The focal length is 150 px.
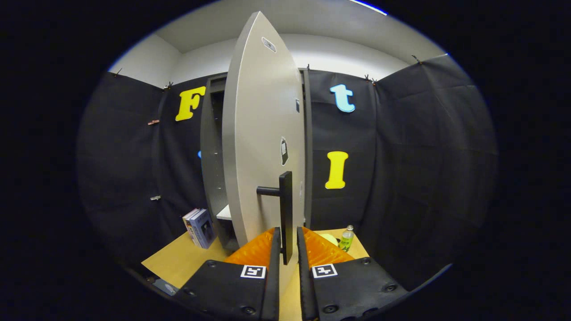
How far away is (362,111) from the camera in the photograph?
3.036 ft

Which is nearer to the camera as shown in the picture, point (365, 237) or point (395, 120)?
point (395, 120)

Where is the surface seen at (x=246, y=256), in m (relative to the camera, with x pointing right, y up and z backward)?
(-0.032, -0.077, -0.086)

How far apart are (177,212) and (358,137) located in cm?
155.2

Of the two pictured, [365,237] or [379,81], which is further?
[365,237]

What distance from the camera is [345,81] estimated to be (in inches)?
35.08

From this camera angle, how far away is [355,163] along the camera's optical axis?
38.79 inches

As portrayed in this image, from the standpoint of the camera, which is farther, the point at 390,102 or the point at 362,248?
the point at 390,102

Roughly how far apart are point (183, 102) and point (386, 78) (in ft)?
5.03

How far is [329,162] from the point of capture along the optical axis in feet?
3.22

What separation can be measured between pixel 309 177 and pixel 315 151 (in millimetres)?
556

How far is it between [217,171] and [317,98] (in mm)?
837

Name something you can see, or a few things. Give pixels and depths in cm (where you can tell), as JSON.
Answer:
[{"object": "green bottle", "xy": [346, 238], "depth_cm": 56.2}, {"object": "wooden table", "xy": [178, 261]}, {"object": "shoe cabinet", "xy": [213, 169], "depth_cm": 50.3}, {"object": "grey cabinet door", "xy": [263, 133]}, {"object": "door handle", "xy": [285, 214]}]

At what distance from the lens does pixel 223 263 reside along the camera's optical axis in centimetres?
6.5

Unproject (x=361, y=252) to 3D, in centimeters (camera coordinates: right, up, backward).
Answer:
(35.9, -49.0, -53.6)

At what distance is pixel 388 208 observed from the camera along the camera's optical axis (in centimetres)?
81.3

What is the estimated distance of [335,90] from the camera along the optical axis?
90.0cm

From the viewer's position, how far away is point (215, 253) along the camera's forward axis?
560 millimetres
